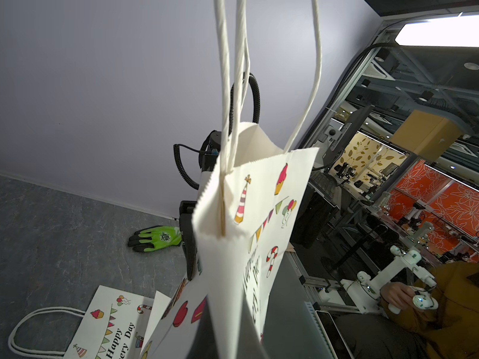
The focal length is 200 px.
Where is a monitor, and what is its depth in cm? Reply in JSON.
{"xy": [358, 116], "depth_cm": 67.8}
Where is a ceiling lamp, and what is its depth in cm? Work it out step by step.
Location: (448, 33)
Endpoints: (450, 17), (450, 46)
Size in the image = 46 - 17 = 29 px
Real size ~ 6.9 cm
Distance from the camera = focal length * real size / size in the image = 200 * 6.9 / 29 = 47.6 cm
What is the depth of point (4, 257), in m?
0.47
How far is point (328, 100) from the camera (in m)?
0.76
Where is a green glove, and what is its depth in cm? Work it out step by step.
Location: (153, 238)
Endpoints: (151, 227), (157, 250)
Size in the image = sqrt((157 - 151)**2 + (250 - 227)**2) = 24 px
Real size ~ 7.9 cm
Distance from the camera = focal length * real size / size in the image = 200 * 7.9 / 24 = 65.8 cm
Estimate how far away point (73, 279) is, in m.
0.50
